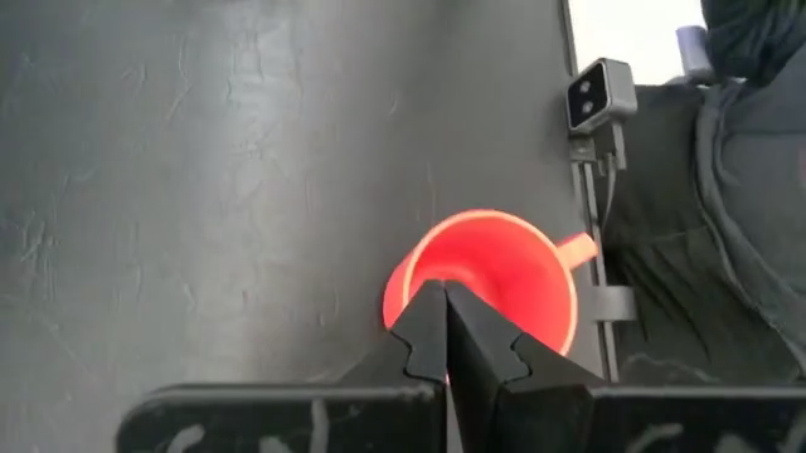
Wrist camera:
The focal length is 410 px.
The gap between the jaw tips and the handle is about 13.5 centimeters.
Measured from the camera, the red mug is 23.8 centimeters away.
